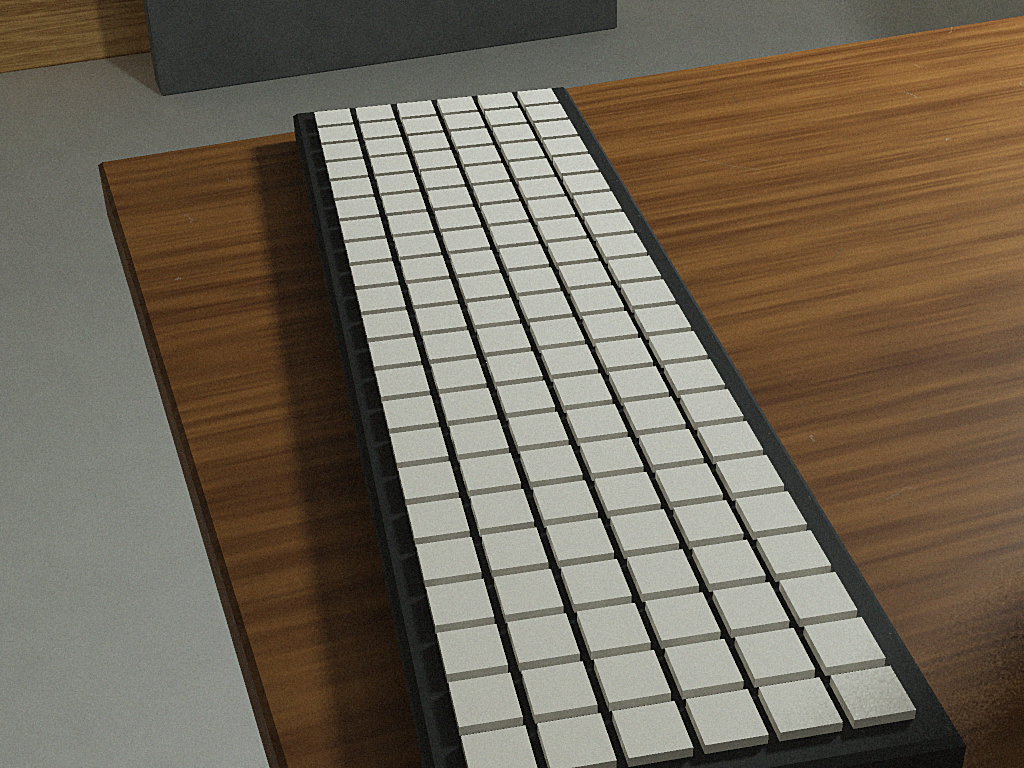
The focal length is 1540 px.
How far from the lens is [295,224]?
64.8 centimetres

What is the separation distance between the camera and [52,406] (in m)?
1.95

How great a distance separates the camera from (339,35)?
286.4cm

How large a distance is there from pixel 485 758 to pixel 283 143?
41.6 cm

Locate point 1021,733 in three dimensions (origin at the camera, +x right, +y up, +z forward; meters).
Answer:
(0.131, -0.090, 0.395)

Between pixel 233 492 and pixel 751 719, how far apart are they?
7.53 inches

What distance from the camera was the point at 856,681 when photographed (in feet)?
1.27

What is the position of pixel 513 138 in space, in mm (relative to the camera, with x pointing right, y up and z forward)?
(1, 108, 676)

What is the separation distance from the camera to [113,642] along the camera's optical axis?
5.180 ft

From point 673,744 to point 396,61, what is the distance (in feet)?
8.75

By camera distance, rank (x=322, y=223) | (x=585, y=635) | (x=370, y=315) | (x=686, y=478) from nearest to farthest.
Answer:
(x=585, y=635) < (x=686, y=478) < (x=370, y=315) < (x=322, y=223)

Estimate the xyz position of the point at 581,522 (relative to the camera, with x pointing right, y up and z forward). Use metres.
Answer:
(0.020, -0.040, 0.446)

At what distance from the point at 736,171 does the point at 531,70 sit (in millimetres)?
2250

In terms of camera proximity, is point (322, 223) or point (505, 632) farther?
point (322, 223)

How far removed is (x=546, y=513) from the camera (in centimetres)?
45.0

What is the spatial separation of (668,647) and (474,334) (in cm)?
17.1

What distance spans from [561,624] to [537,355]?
5.54 inches

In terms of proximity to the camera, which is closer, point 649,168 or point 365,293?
point 365,293

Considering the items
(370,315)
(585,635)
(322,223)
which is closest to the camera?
(585,635)

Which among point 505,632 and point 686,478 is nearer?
point 505,632

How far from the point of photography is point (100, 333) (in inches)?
82.80

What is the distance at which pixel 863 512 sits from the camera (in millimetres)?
474

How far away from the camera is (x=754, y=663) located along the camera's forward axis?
39.5 centimetres
